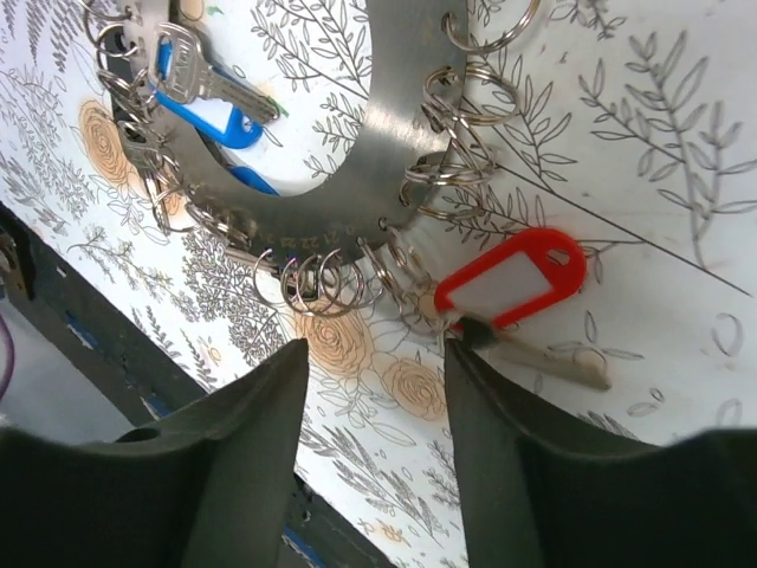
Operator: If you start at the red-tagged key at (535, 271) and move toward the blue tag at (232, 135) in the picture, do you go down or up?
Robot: up
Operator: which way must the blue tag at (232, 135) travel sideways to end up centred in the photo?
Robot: right
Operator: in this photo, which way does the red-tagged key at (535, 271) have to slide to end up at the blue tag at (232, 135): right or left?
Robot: left
